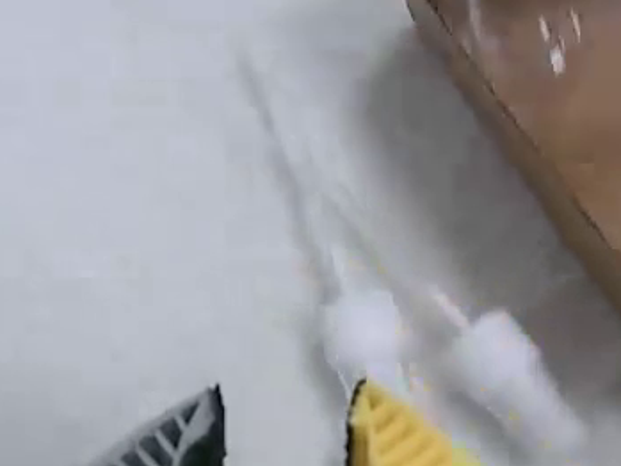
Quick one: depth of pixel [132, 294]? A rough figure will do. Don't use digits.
two hundred fifty-one millimetres
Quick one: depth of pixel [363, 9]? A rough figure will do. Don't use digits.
two hundred sixty-one millimetres
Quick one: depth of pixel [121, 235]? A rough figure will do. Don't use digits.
two hundred fifty-nine millimetres
